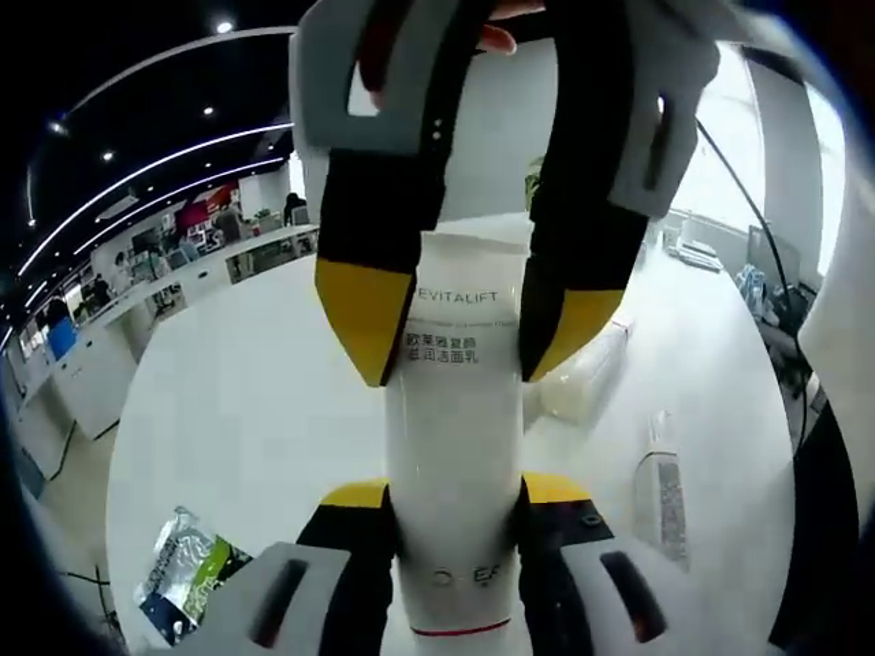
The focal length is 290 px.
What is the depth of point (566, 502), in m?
0.074
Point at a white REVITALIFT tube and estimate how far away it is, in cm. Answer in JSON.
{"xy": [454, 392], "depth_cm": 8.4}
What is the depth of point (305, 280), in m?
0.594
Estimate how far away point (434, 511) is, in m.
0.076
